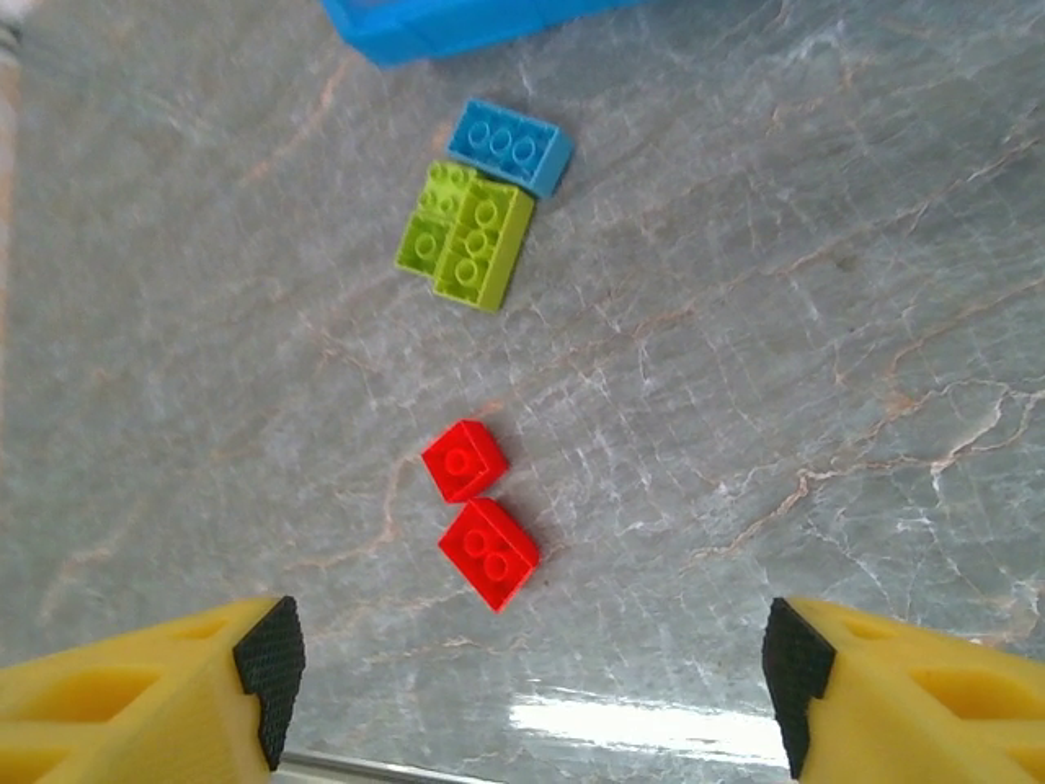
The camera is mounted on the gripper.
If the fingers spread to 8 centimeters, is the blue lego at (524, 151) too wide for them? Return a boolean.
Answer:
false
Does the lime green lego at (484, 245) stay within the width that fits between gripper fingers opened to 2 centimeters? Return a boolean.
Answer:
false
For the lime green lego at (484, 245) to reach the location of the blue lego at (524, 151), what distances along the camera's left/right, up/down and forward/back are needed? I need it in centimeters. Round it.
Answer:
2 centimeters right, then 5 centimeters up, then 0 centimeters back
